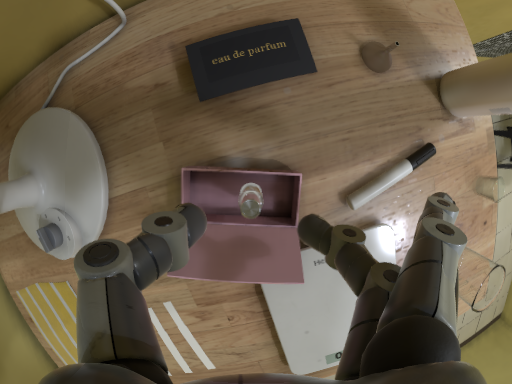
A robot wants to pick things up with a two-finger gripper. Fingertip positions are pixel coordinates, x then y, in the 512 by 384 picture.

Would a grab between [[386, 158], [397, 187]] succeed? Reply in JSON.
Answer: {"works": true}

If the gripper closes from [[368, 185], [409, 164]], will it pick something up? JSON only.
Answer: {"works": false, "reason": "too_narrow"}

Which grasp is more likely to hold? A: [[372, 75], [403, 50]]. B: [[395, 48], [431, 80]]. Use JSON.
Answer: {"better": "A", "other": "misses"}

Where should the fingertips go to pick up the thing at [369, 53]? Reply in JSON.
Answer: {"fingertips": [[361, 38], [402, 70]]}

